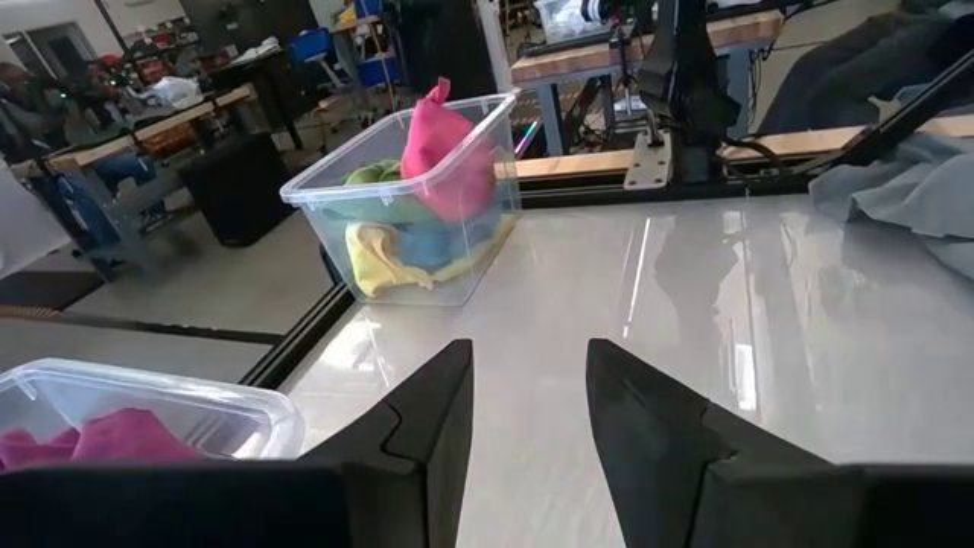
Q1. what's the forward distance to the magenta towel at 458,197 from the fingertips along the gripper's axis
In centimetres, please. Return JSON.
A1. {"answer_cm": 38.9}

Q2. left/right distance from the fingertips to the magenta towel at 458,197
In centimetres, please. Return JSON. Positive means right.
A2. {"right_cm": -4.3}

